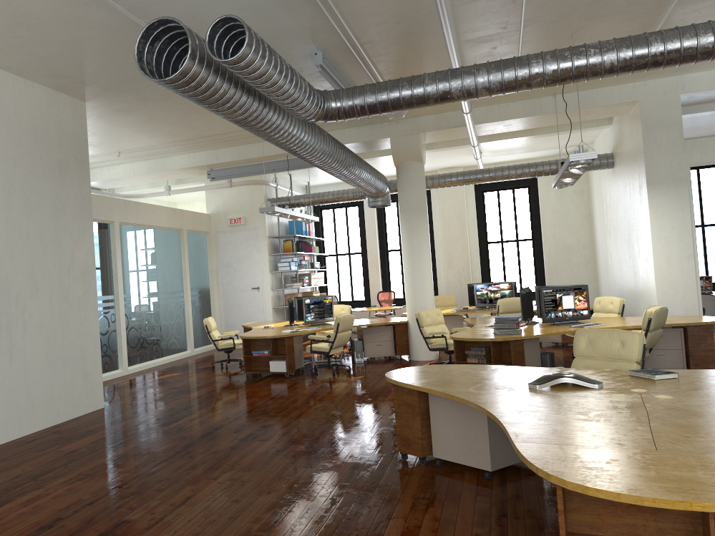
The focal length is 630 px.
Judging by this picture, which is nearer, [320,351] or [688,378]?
[688,378]

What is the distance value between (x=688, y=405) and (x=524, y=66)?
360cm

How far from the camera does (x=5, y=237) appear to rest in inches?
271

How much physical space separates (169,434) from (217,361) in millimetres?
6534

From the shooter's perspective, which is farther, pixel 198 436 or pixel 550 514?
pixel 198 436

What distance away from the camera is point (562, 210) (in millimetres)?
18098

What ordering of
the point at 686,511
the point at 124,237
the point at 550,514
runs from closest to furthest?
the point at 686,511
the point at 550,514
the point at 124,237

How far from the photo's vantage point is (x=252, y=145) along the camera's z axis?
41.2 feet

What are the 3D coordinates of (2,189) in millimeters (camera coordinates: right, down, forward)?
(-4163, -929, 6879)

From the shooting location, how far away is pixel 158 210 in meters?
13.5

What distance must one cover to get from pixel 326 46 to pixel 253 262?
8.95m

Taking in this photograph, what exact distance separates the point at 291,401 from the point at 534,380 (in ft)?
13.4

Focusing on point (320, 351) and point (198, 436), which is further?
point (320, 351)

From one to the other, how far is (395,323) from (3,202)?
757cm

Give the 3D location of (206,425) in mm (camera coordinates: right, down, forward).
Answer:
(-1769, 1869, 7332)

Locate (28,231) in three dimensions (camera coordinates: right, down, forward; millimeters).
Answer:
(-4047, -455, 7274)

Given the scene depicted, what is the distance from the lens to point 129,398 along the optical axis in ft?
30.2

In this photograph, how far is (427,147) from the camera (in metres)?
14.5

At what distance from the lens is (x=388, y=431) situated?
22.6ft

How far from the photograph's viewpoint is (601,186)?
1579 centimetres

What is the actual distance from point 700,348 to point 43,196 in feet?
29.3

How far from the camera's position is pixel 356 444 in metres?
6.36

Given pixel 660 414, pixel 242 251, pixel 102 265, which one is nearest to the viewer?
pixel 660 414
